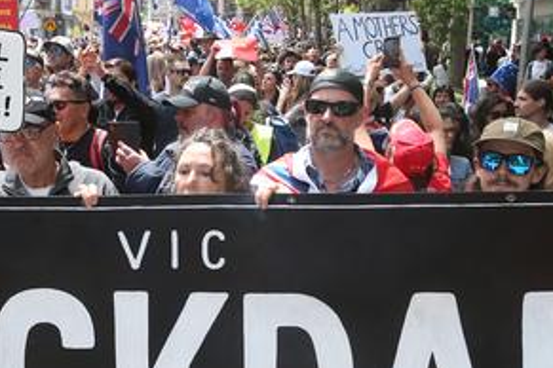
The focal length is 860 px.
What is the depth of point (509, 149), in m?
3.32
